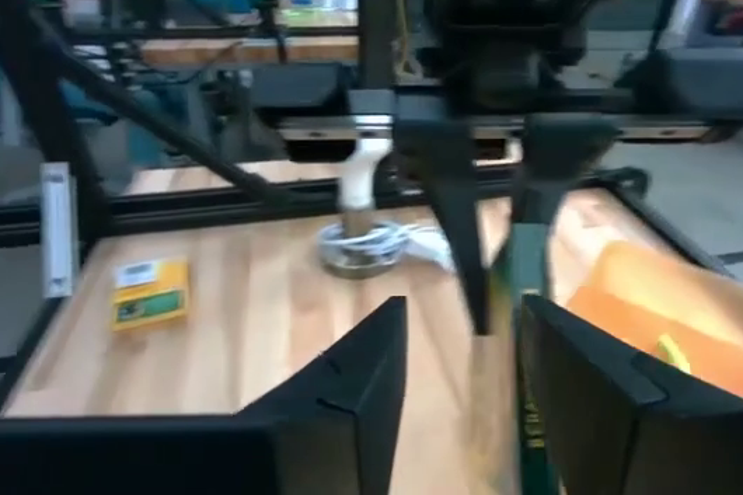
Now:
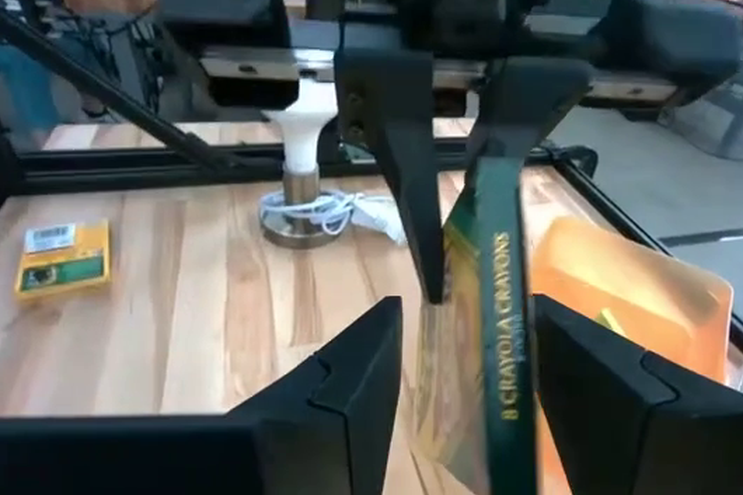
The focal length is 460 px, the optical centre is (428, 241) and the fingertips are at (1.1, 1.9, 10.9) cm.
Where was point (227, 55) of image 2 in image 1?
[299, 125]
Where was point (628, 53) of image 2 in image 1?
[657, 101]
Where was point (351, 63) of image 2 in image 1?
[404, 132]
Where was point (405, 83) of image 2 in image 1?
[450, 147]
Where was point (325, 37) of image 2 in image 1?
[380, 103]
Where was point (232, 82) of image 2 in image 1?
[303, 143]
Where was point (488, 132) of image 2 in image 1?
[526, 182]
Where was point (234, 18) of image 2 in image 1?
[308, 104]
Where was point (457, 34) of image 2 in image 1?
[495, 99]
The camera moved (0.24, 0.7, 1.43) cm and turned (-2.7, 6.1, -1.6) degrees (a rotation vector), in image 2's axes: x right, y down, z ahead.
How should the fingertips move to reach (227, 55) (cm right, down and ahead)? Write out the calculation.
Same point in image 1: (299, 125)
Lens distortion: small
With the camera's turn undone = (299, 125) rotated by (2.7, -6.1, 1.6) degrees = (246, 92)
Parallax in y = 92 - 55 = 37 px
Pixels from centre = 92 - 241 = -149 px
Depth = (focal length × move down - pixels from centre × move ahead) / parallax = (460 × 0.7 - (-149) × 1.43) / 37 = (322 - (-213.07)) / 37 = 535.07 / 37 = 14.5 cm
Right of the camera = (x - centre x) × depth / focal length = (227 - 428) × 14.5 / 460 = -6.3 cm
Down from the camera = (y - centre y) × depth / focal length = (55 - 241) × 14.5 / 460 = -5.9 cm
Offset = (right, down, depth) - fingertips = (-6.3, -5.9, 14.5) - (1.1, 1.9, 10.9) = (-7.4, -7.8, 3.6) cm
Would the fingertips close on that exact spot? no
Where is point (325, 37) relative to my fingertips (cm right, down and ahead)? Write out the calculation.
Same point in image 1: (380, 103)
Lens distortion: small
With the camera's turn undone = (380, 103) rotated by (2.7, -6.1, 1.6) degrees = (333, 74)
Parallax in y = 74 - 37 = 37 px
Pixels from centre = 74 - 241 = -167 px
Depth = (focal length × move down - pixels from centre × move ahead) / parallax = (460 × 0.7 - (-167) × 1.43) / 37 = (322 - (-238.81)) / 37 = 560.81 / 37 = 15.2 cm
Right of the camera = (x - centre x) × depth / focal length = (325 - 428) × 15.2 / 460 = -3.4 cm
Down from the camera = (y - centre y) × depth / focal length = (37 - 241) × 15.2 / 460 = -6.7 cm
Offset = (right, down, depth) - fingertips = (-3.4, -6.7, 15.2) - (1.1, 1.9, 10.9) = (-4.5, -8.6, 4.3) cm
Would the fingertips close on that exact spot? no
